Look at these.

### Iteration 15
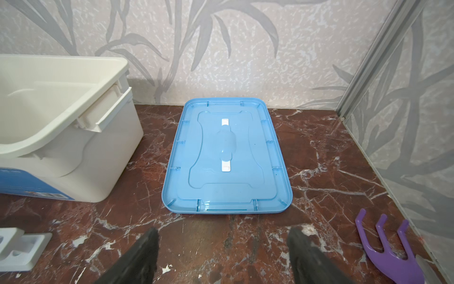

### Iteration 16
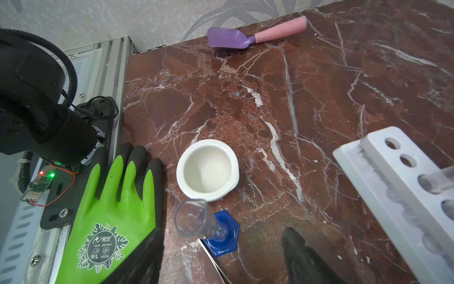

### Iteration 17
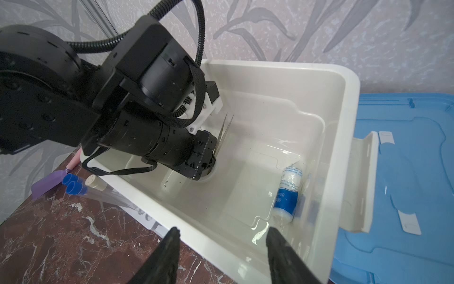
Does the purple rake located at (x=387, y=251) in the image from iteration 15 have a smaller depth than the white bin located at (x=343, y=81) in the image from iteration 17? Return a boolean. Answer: false
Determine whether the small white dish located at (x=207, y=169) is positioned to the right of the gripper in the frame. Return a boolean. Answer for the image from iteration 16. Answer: false
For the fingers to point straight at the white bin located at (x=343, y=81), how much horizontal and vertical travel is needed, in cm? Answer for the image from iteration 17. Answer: right 14.0; up 6.5
